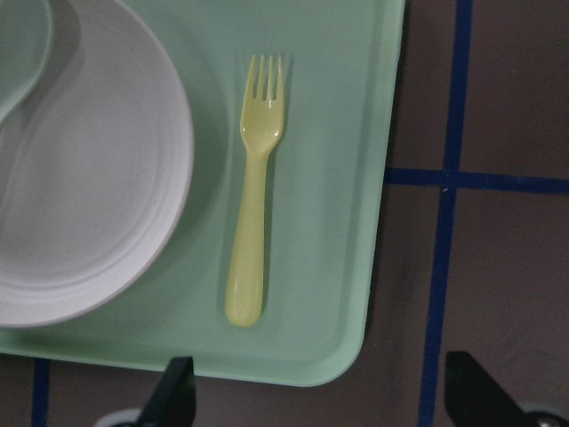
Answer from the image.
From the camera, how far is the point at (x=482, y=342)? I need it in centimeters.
Relative to the camera, the point at (x=482, y=342) sits at a depth of 25.6 cm.
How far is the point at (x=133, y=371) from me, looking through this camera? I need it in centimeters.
From the look of it, the point at (x=133, y=371) is 25.7 cm from the camera.
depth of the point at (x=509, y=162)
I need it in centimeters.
The image puts the point at (x=509, y=162) at a depth of 24.9 cm.
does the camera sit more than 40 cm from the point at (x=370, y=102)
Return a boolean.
false
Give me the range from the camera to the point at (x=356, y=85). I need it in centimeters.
Seen from the camera, the point at (x=356, y=85) lies at a depth of 24.7 cm.
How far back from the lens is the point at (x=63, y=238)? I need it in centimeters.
The scene depth at the point at (x=63, y=238) is 25.0 cm.
